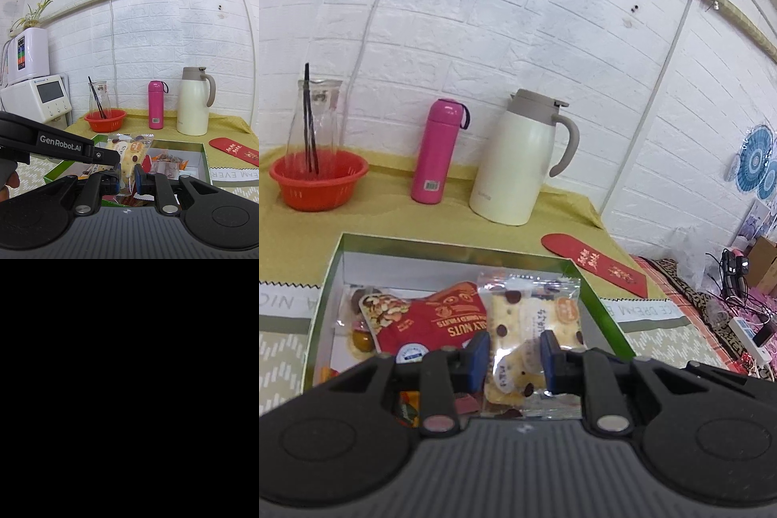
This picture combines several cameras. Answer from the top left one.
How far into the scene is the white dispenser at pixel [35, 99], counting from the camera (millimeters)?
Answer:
It's roughly 578 mm from the lens.
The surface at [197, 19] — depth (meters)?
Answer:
Its depth is about 0.467 m.
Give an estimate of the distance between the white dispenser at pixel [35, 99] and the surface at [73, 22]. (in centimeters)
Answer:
It comes to 47.8 cm.
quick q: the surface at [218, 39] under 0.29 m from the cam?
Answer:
Nope
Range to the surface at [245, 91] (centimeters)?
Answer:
That's 50.5 cm.
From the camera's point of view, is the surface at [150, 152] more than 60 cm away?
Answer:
Nope
